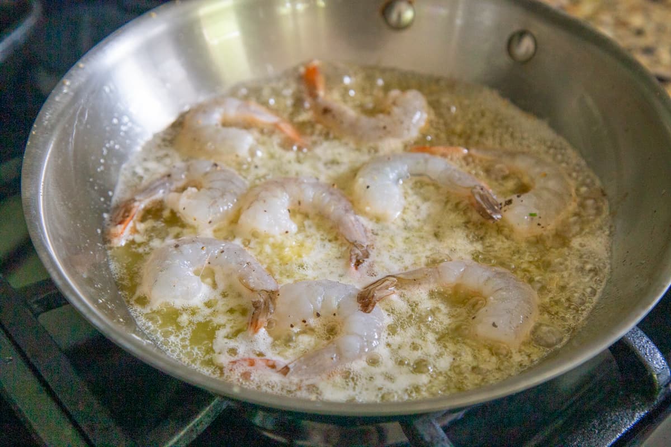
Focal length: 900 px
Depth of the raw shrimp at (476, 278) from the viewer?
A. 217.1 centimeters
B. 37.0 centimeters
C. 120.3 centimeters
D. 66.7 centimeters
B
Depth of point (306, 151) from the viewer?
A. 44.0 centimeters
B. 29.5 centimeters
A
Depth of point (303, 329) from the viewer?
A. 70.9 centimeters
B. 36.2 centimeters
B
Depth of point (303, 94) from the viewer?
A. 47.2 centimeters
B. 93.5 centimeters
A
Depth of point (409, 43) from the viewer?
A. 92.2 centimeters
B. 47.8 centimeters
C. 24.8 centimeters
B
